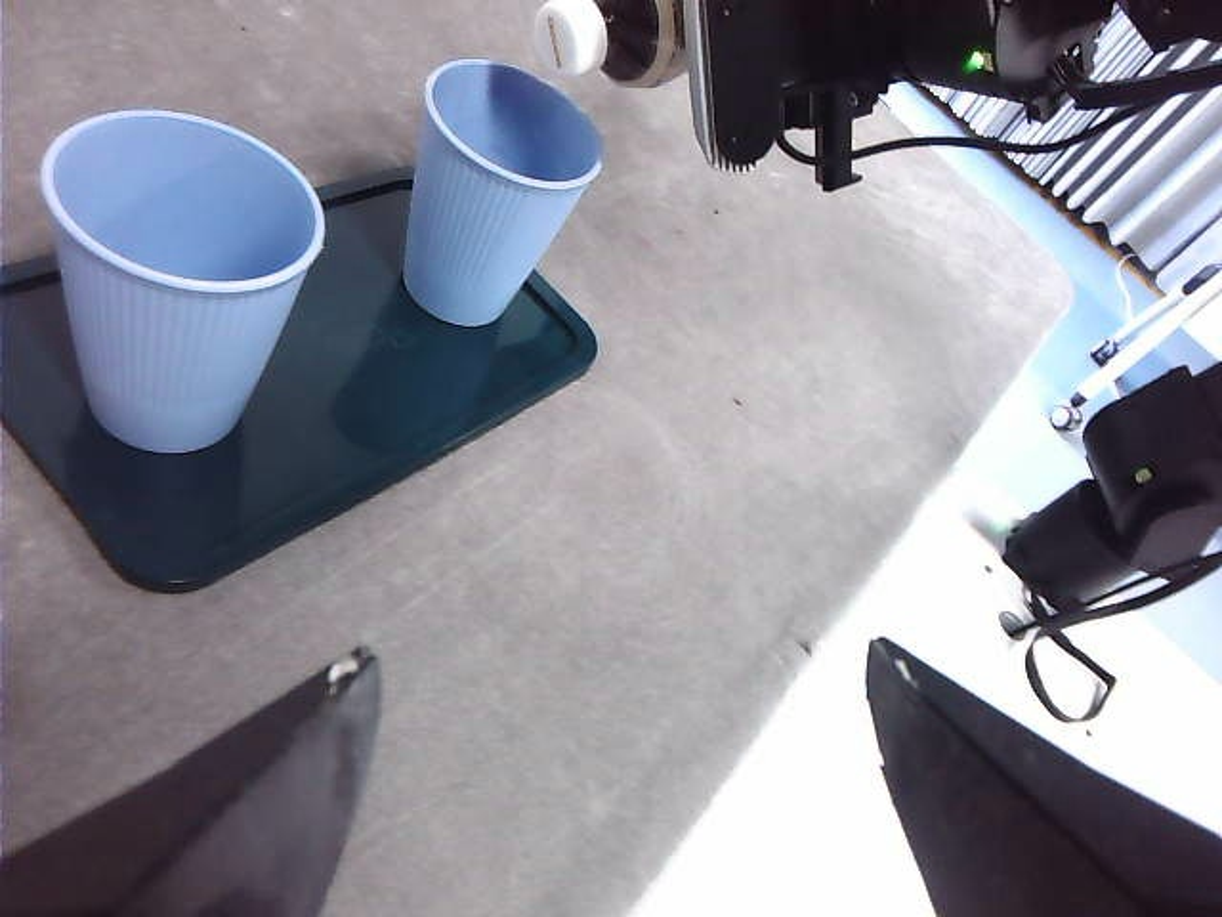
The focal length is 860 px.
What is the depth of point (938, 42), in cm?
32.2
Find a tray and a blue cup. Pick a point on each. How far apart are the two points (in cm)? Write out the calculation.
Tray: at (375, 386), depth ≈ 41.2 cm
Blue cup: at (499, 199), depth ≈ 38.3 cm
Difference in the image plane ≈ 10.2 cm
Depth difference = 41.2 - 38.3 = 2.9 cm
Distance = √(difference in the image plane² + depth difference²) = √(10.2² + 2.9²) = 10.6 cm
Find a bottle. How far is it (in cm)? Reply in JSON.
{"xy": [631, 39], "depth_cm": 39.5}
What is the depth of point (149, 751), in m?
0.29
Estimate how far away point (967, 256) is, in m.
0.80
